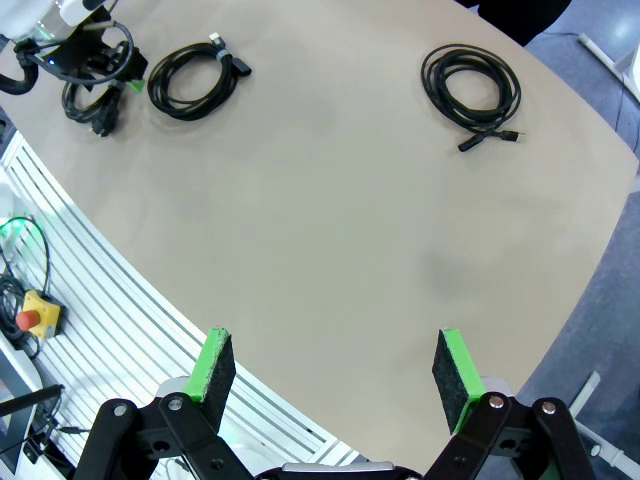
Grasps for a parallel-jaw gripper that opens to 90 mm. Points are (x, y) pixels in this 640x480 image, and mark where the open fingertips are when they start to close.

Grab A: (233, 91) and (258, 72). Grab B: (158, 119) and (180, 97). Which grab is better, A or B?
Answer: B

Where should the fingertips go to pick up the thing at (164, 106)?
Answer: [[213, 67], [236, 49]]

